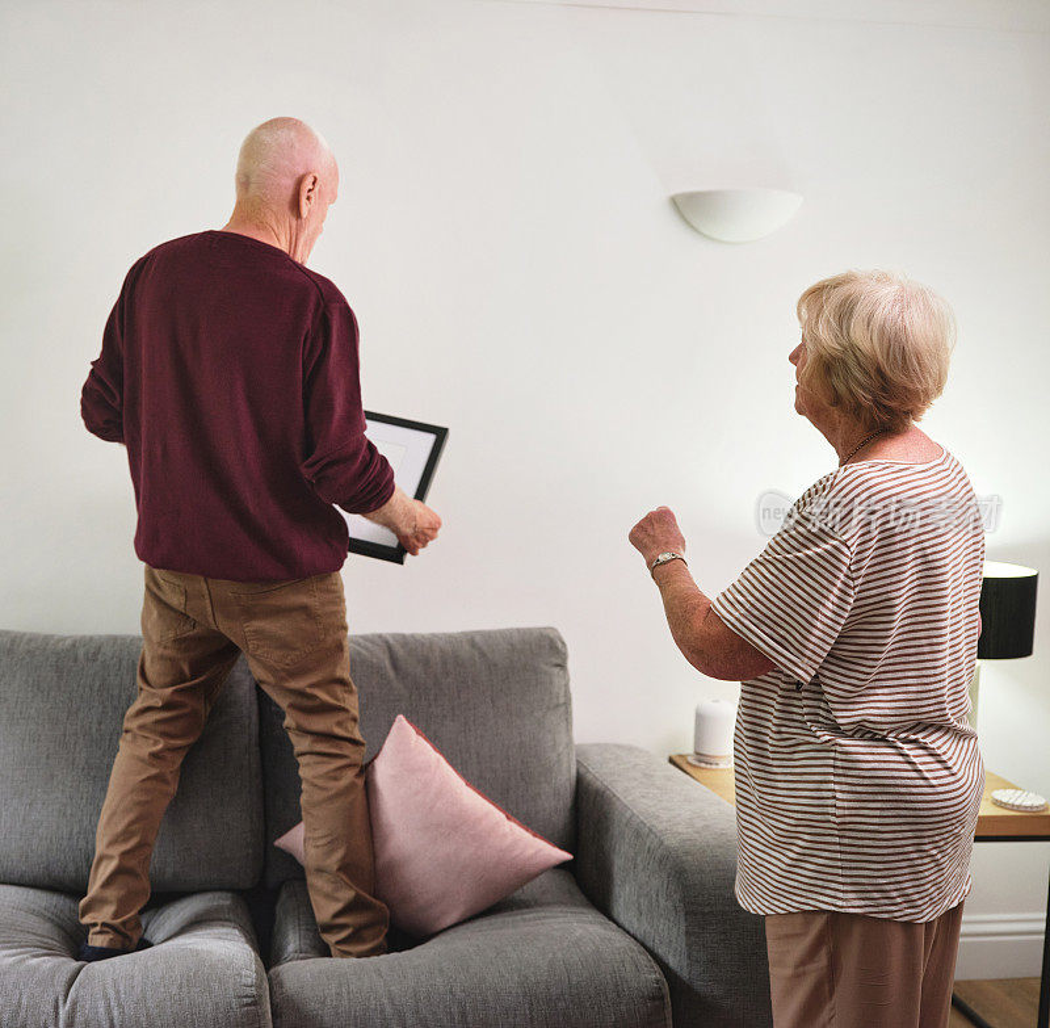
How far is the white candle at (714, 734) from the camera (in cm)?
254.3
